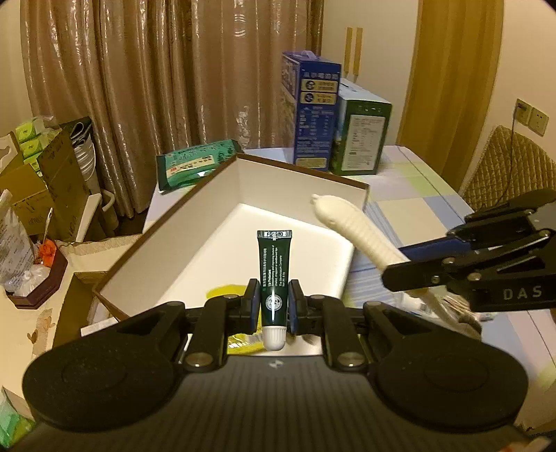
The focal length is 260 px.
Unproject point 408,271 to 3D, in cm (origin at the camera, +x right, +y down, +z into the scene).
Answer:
(7.6, 3.0, 13.3)

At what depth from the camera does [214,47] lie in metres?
1.15

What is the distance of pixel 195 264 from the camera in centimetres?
42.1

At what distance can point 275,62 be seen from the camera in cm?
127.4

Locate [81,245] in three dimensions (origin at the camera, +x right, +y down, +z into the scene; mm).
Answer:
(-766, 99, 787)

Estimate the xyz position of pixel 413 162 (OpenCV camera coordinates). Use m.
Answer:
(0.448, -0.191, 0.746)

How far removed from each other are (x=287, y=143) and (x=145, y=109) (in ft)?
3.58

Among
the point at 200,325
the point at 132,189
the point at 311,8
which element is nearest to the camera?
the point at 200,325

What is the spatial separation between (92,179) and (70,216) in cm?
44.0

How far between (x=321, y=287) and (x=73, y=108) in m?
1.53

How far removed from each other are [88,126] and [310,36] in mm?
1383

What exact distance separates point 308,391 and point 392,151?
2.878 feet

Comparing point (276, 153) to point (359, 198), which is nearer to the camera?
point (359, 198)

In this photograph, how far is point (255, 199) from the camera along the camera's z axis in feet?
1.71

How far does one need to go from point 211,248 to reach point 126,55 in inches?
51.00

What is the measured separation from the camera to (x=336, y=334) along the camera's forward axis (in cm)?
7.1

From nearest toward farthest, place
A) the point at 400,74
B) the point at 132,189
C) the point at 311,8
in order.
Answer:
1. the point at 400,74
2. the point at 311,8
3. the point at 132,189

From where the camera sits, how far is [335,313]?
0.09 metres

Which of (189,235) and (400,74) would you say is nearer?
(189,235)

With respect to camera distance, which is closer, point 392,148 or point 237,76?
point 392,148

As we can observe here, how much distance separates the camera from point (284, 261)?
12.7 centimetres

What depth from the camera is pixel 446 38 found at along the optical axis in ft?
1.85

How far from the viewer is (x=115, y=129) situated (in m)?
1.22
